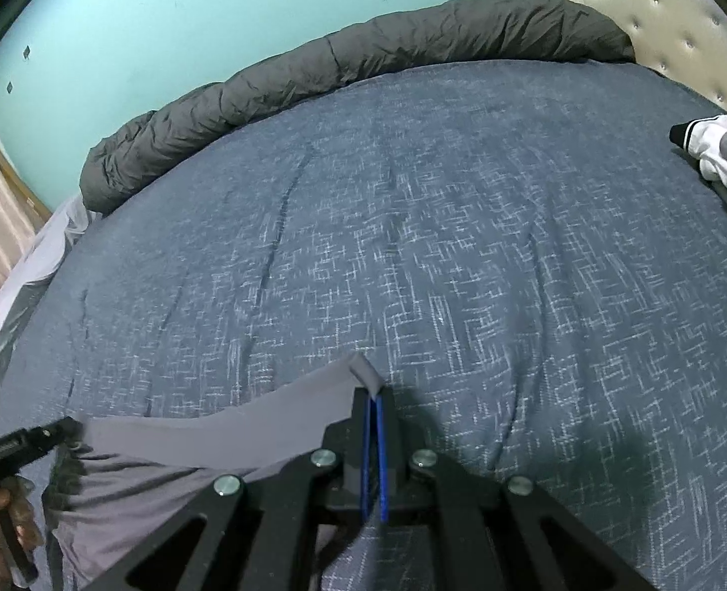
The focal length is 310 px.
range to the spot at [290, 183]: 32.7 cm
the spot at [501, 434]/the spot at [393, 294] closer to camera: The spot at [501, 434]
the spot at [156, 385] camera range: 19.7 cm
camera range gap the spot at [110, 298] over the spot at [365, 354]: 16.3 cm
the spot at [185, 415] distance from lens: 17.2 cm
